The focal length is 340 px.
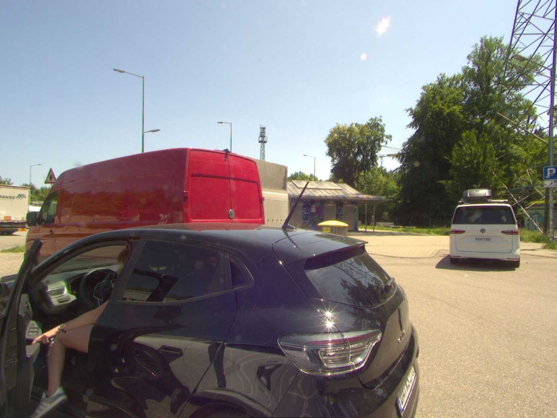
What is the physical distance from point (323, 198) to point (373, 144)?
3927cm

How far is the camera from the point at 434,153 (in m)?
52.4

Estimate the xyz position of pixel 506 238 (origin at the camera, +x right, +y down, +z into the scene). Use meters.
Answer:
(6.46, 0.79, 9.48)

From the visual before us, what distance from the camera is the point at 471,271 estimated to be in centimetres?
958

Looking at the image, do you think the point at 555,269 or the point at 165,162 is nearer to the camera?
the point at 165,162

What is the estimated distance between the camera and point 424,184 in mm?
51562

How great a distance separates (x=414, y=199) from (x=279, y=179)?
52388 mm

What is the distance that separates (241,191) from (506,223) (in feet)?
26.4

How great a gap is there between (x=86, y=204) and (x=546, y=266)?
41.1ft

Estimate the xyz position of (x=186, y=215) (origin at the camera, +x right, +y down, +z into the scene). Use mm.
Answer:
(-1317, 87, 4909)

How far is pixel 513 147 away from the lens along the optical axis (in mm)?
48853

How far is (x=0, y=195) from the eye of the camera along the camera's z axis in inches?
1109

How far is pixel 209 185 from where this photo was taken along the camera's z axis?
5.26 meters

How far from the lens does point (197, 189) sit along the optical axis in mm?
5098

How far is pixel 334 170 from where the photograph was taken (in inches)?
2540

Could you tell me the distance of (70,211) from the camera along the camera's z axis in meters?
7.10

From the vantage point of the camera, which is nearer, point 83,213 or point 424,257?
point 83,213

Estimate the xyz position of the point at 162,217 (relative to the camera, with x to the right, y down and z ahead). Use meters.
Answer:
(-1.73, 0.12, 5.16)

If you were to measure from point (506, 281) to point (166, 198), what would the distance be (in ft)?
25.0

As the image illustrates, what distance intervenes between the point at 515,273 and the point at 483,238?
3.99ft

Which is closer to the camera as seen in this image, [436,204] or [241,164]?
[241,164]

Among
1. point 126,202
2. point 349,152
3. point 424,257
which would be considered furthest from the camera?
point 349,152

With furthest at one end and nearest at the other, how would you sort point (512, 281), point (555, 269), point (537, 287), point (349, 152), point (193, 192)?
1. point (349, 152)
2. point (555, 269)
3. point (512, 281)
4. point (537, 287)
5. point (193, 192)
